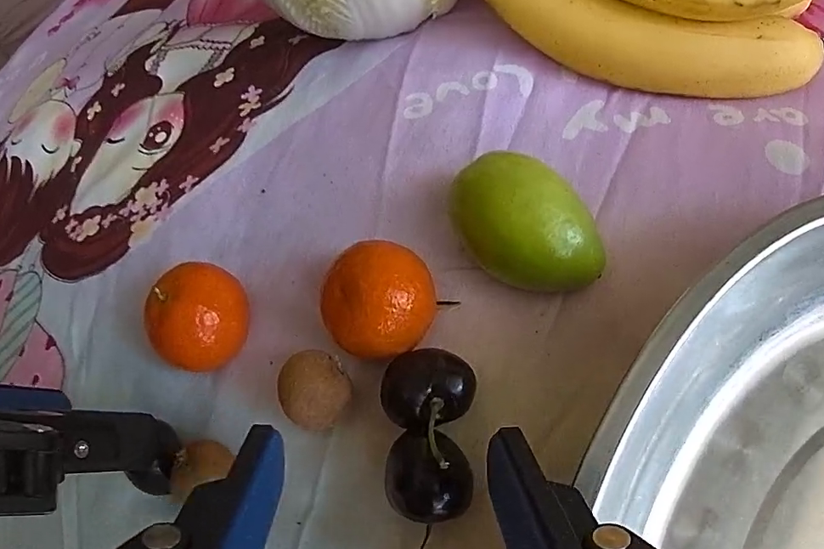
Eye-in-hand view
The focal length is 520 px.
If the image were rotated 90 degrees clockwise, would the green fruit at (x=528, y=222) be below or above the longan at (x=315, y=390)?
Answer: below
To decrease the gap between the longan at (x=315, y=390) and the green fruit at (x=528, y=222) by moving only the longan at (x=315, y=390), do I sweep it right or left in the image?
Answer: right
